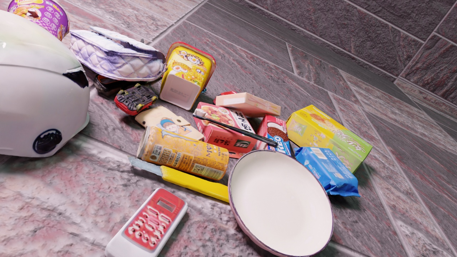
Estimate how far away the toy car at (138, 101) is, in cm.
62.1
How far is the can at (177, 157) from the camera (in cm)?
54.8
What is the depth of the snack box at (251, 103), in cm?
77.9
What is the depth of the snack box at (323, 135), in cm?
87.3
